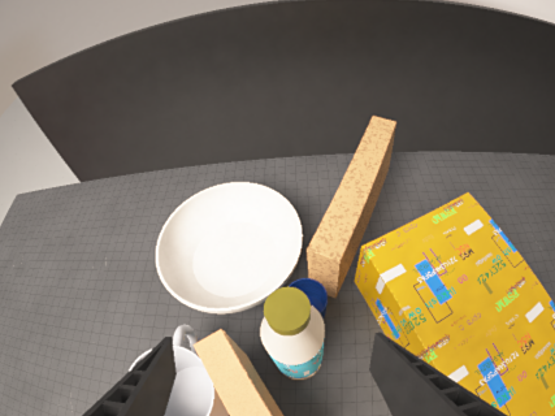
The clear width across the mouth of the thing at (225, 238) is 17.2 centimetres.
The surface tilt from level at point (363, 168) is 0°.
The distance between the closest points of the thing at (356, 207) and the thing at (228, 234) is 1.5 centimetres.
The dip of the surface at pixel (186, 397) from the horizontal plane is 0°.
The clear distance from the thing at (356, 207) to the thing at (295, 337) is 5.5 centimetres.
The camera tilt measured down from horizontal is 51°.
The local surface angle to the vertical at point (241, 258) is 90°.
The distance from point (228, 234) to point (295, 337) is 24.0 centimetres.
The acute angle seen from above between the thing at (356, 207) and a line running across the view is 63°.
